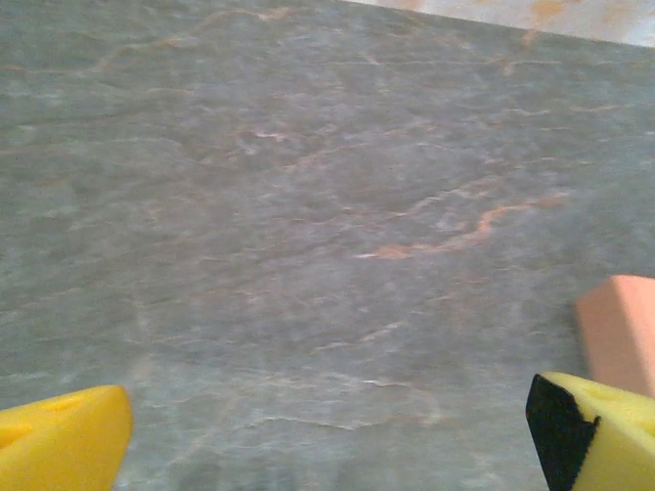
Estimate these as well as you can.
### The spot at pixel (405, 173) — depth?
approximately 30 cm

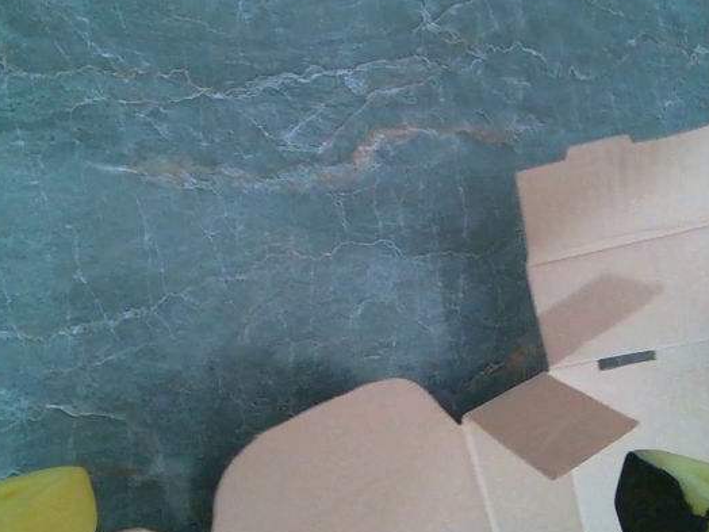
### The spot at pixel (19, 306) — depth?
approximately 16 cm

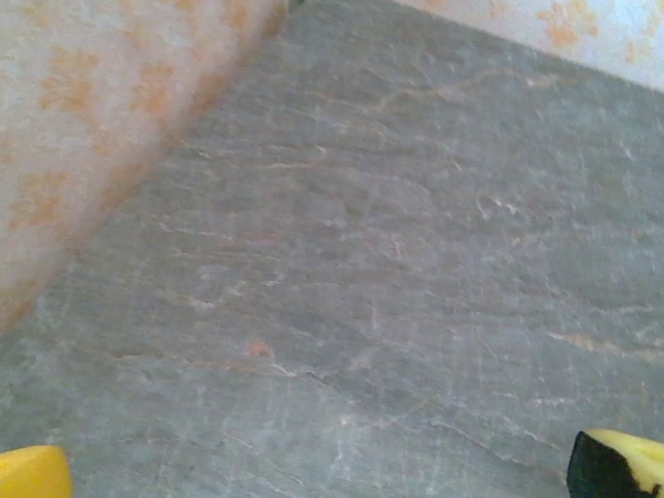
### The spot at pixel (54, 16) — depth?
approximately 33 cm

